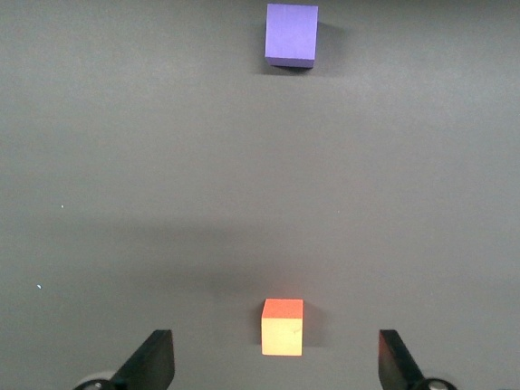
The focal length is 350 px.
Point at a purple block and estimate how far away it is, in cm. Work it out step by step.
Position in the image: (291, 23)
Edges: (266, 34), (315, 36)
Size in pixels = sqrt((315 - 266)^2 + (36 - 34)^2) = 49 px
Actual size: about 5.9 cm
Distance from the camera = focal length * actual size / size in pixels = 350 * 5.9 / 49 = 42.1 cm
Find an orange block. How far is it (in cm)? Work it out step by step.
Position in the image: (283, 314)
Edges: (282, 299), (282, 355)
Size in pixels = 355 - 299 = 56 px
Actual size: about 8.2 cm
Distance from the camera = focal length * actual size / size in pixels = 350 * 8.2 / 56 = 51.2 cm
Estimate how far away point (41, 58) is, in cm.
49.5
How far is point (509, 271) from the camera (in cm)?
54.4
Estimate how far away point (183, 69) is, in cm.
49.1
